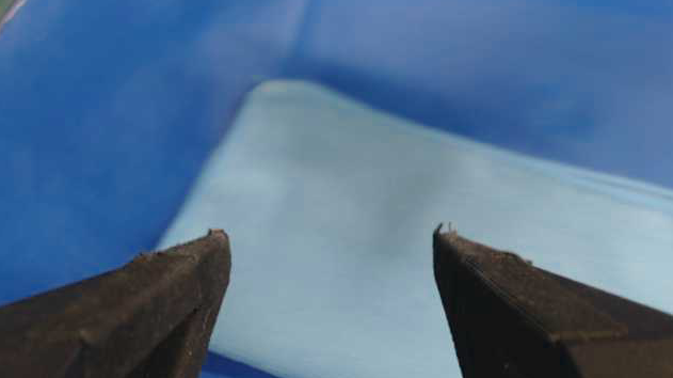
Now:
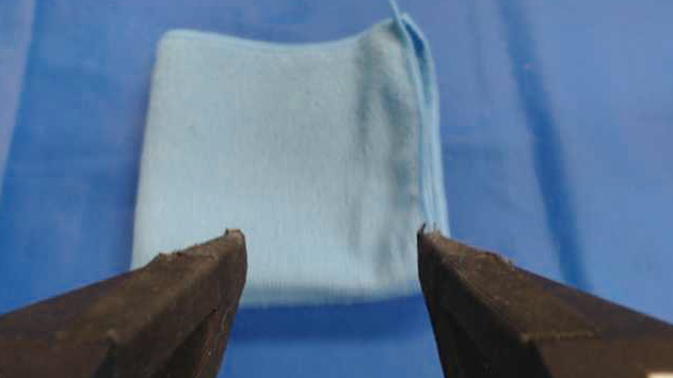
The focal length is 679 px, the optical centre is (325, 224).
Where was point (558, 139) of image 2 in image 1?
out of view
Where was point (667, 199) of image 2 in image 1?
out of view
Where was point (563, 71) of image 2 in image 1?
out of view
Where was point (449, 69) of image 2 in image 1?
out of view
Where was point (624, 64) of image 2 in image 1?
out of view
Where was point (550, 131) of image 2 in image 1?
out of view
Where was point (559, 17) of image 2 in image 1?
out of view
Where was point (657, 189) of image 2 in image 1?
out of view
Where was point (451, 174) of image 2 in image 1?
out of view
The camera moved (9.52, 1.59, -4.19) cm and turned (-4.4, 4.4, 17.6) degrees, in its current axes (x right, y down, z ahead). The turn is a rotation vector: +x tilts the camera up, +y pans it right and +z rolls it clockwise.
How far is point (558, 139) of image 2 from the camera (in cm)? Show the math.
In image 1: out of view, so can't triangulate
Depth ≈ 31.6 cm
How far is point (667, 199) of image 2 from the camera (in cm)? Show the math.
In image 1: out of view, so can't triangulate
Depth ≈ 29.7 cm
